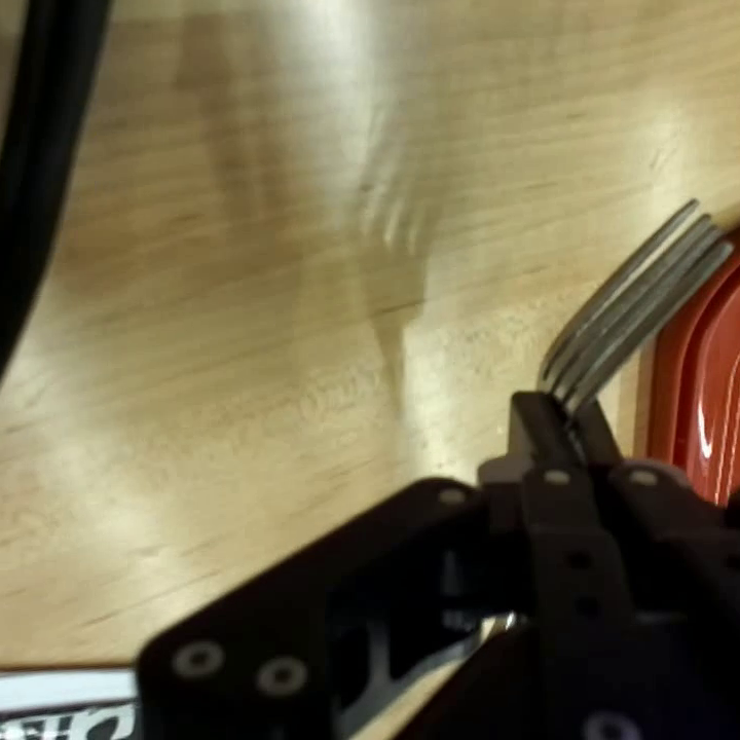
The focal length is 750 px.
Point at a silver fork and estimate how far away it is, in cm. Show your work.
Pixel: (663, 273)
Edges: (549, 392), (712, 221)
Size in pixels = √((712 - 549)² + (392 - 221)²) = 236 px
Real size ≈ 4.9 cm
Distance from the camera = focal length × real size / size in pixels = 750 × 4.9 / 236 = 15.6 cm
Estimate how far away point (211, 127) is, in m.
0.147
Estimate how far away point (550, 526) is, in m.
0.107
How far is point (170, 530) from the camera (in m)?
0.190
